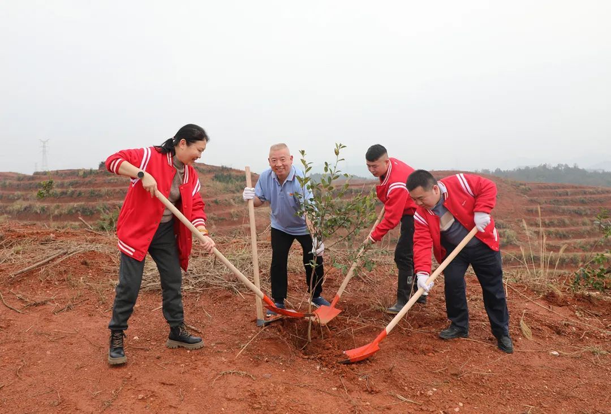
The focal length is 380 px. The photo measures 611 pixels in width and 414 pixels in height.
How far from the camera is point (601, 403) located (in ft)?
8.46

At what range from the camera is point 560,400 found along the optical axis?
260 centimetres

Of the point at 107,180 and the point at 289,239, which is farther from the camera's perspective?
the point at 107,180

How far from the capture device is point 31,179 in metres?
33.1

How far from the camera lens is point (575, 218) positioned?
88.6 ft

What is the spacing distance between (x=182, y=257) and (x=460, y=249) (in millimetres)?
2224

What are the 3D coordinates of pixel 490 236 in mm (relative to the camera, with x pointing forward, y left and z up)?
(3139, -1516, -238)

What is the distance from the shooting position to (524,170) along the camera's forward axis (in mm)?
45062

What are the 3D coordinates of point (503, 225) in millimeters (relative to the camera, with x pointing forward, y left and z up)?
(23109, -11914, -1142)

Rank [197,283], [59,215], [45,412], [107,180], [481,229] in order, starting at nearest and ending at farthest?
[45,412], [481,229], [197,283], [59,215], [107,180]

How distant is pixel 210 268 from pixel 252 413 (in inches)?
109

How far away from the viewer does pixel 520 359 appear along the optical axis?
10.3ft

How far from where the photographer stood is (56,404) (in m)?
2.37

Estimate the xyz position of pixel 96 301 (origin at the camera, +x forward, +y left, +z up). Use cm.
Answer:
(406, 221, -100)

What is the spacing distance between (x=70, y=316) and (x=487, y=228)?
3.91 m

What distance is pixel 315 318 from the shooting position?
10.9 ft

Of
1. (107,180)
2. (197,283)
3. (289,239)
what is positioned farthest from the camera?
(107,180)

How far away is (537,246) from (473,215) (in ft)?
69.1

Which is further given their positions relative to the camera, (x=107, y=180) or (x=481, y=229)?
(x=107, y=180)

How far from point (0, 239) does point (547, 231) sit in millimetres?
26021

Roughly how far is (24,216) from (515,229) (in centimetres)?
2865

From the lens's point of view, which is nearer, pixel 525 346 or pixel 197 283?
pixel 525 346

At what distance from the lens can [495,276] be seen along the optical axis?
3.23 metres
